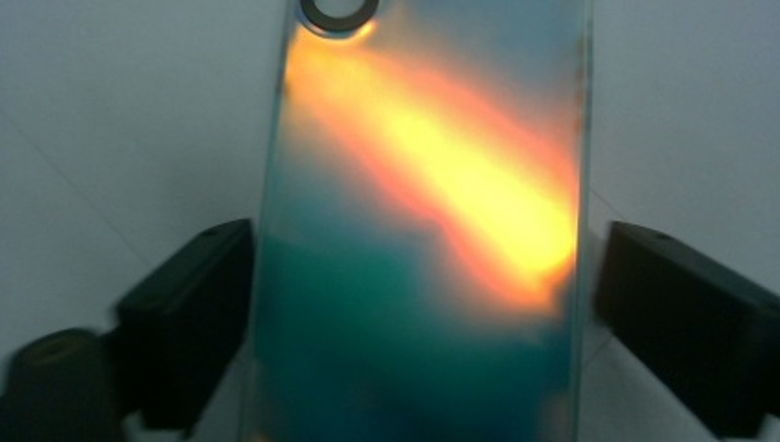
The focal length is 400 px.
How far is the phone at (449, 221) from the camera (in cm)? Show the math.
Actual size ≈ 7.3 cm
Edge pixels: (261, 217), (584, 224)
Size in the image = √((584 − 261)² + (224 − 217)²) = 323 px
Distance from the camera = focal length × actual size ÷ size in the image = 400 × 7.3 ÷ 323 = 9.0 cm
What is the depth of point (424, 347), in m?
0.086
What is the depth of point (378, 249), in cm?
8.9
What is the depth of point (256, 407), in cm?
8.5
